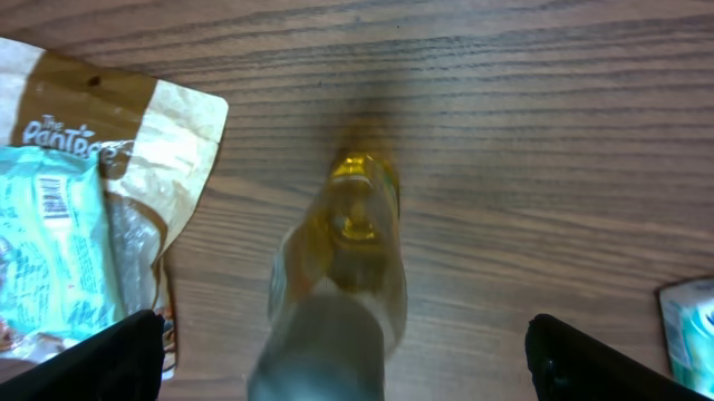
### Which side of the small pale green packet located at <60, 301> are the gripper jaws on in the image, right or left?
right

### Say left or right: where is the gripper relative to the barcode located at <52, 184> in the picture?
right

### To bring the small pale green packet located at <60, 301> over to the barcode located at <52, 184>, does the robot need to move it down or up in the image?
up

